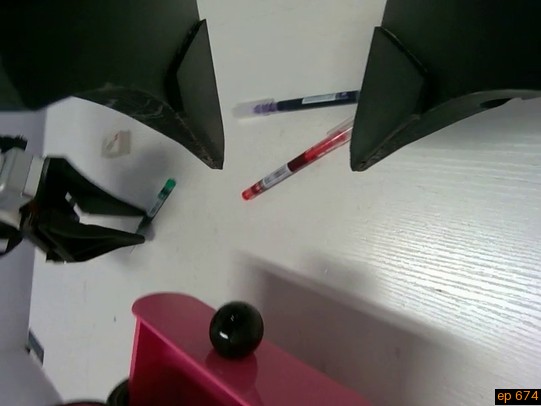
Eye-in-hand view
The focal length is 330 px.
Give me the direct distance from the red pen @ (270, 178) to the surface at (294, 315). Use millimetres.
118mm
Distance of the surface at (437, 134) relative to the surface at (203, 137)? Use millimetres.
166mm
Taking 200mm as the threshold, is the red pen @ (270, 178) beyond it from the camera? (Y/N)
Y
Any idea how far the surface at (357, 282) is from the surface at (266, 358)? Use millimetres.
89mm
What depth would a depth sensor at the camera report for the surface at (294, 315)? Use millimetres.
275mm
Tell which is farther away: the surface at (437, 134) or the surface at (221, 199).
the surface at (221, 199)
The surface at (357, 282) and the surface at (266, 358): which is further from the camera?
the surface at (357, 282)
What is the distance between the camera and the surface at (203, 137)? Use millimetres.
103mm
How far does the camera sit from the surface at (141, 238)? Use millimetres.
405mm
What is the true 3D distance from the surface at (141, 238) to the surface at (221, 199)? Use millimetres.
139mm
